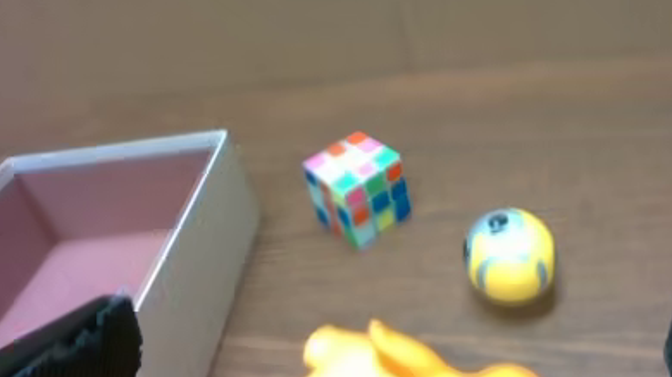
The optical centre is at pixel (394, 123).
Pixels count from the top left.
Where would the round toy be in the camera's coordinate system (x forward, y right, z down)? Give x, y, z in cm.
[33.3, 6.8, 7.2]
